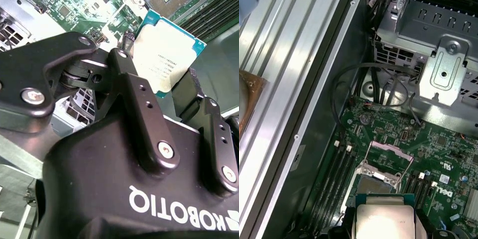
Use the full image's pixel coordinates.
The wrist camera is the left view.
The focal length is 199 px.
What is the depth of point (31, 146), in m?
0.062
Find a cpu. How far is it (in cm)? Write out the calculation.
Pixel: (168, 50)
Edges: (135, 39), (185, 71)
Span in the image = sqrt((185 - 135)^2 + (71 - 39)^2) = 59 px
Physical span: about 4.2 cm
Depth = focal length * physical span / span in the image = 199 * 4.2 / 59 = 14.2 cm
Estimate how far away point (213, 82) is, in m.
0.242
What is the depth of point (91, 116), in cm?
34.6
